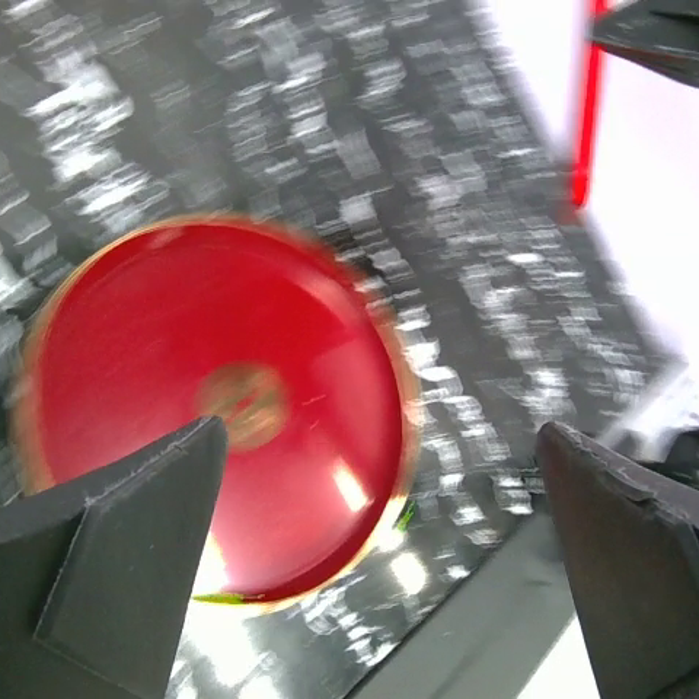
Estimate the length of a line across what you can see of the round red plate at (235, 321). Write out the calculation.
True span: about 30.3 cm
Opposite edges: (57, 291), (399, 507)
Span in pixels = sqrt((399 - 57)^2 + (507 - 291)^2) = 404 px
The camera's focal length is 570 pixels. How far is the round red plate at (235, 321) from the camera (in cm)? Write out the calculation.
Distance = focal length * true span / span in pixels = 570 * 30.3 / 404 = 42.8 cm
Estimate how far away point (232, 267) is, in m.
0.471
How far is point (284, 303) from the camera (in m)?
0.491
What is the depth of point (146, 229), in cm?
41.7
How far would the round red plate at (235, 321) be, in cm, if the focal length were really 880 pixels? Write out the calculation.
Distance = focal length * true span / span in pixels = 880 * 30.3 / 404 = 66.0 cm
